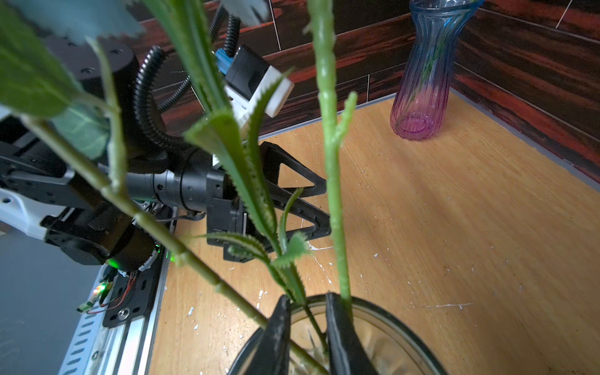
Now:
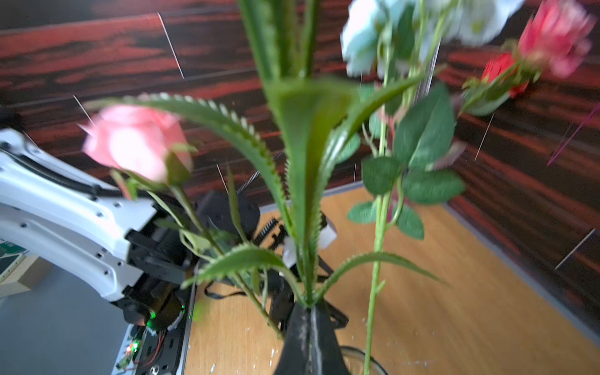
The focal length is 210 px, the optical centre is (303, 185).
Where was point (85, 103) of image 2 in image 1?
out of view
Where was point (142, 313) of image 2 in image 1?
[87, 250]
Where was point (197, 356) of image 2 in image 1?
[173, 297]
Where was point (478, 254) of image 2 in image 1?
[539, 171]
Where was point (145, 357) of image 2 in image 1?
[114, 299]
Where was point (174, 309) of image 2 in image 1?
[143, 247]
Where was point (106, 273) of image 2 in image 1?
[7, 201]
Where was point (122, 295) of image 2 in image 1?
[44, 229]
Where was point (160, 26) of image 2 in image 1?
out of view
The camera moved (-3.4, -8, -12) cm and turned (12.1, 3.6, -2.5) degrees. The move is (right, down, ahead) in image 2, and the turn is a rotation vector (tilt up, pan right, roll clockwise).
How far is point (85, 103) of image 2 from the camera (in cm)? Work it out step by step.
In image 1: out of view, so can't triangulate
Depth by eye ~ 47.6 cm
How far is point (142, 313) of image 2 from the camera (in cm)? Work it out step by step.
In image 1: (87, 250)
Lens distortion: small, but non-square pixels can throw off triangulation
Depth by eye ~ 35.9 cm
